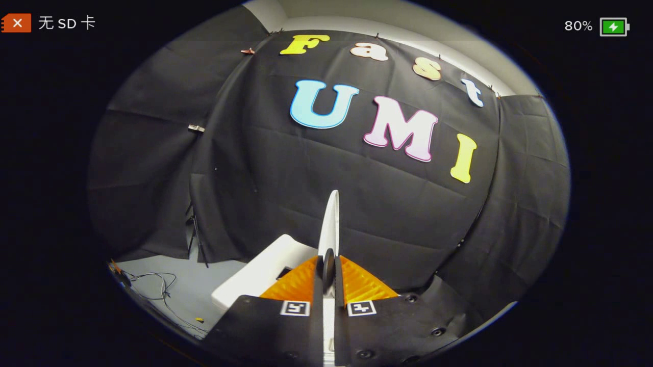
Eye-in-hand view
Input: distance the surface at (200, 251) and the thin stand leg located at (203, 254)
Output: 5.5 cm
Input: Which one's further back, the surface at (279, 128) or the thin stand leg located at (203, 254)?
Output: the thin stand leg located at (203, 254)
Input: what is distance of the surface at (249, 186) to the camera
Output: 87.9 cm
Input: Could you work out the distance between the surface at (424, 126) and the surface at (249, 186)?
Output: 106.9 cm
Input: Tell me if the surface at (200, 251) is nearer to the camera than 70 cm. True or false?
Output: false
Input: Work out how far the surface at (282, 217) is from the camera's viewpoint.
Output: 89.7 cm
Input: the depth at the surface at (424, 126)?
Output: 74.1 cm
